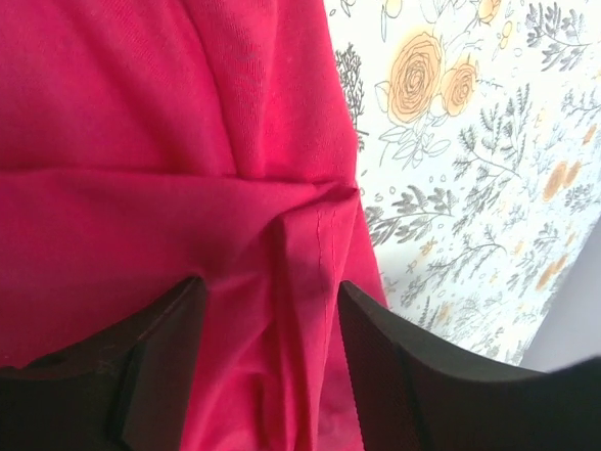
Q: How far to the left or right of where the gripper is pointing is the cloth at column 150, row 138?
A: 0.033 meters left
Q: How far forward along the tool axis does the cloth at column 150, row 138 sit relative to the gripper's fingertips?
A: 0.014 meters
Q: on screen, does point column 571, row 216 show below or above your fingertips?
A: above
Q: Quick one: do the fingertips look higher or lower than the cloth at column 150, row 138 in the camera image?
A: lower
